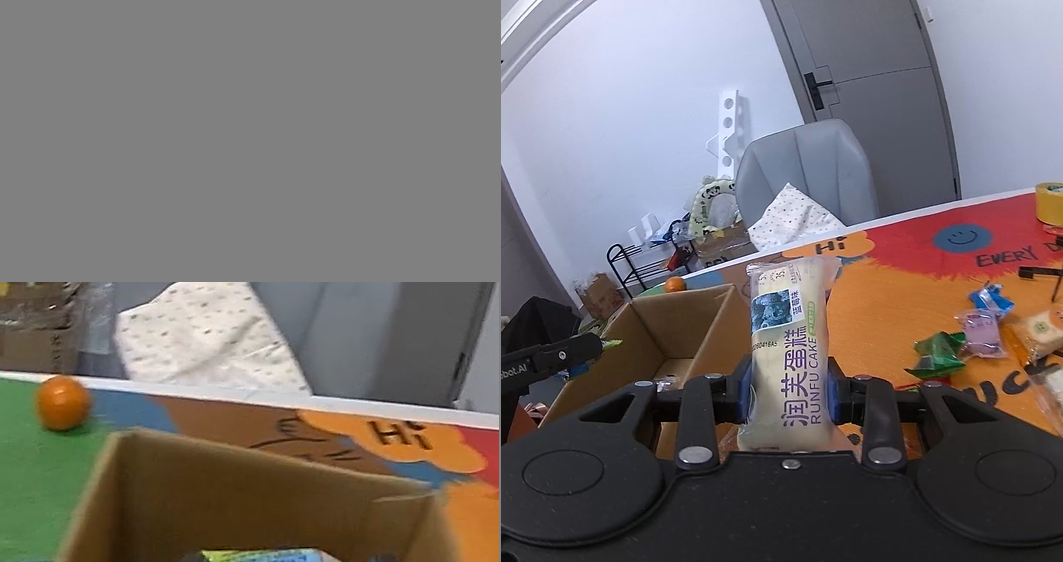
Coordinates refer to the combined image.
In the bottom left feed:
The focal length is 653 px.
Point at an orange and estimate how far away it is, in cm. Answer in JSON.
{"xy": [62, 403], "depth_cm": 46.4}
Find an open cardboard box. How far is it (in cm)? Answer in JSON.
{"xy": [246, 483], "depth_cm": 30.4}
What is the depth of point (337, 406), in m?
0.609
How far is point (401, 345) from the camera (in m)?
2.192
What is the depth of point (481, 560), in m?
0.434
